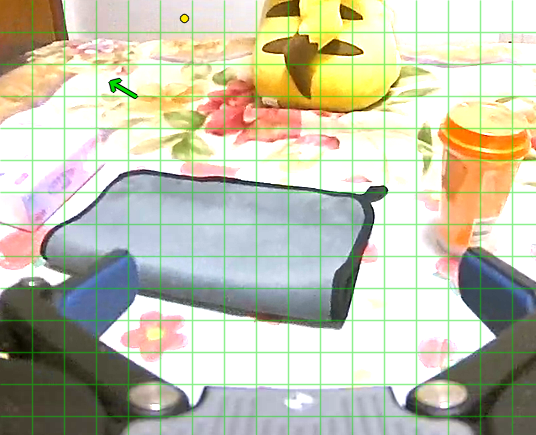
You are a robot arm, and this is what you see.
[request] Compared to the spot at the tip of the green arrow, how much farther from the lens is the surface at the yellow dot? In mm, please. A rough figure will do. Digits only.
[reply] 881
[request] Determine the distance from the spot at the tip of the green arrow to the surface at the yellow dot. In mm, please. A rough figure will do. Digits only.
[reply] 1022
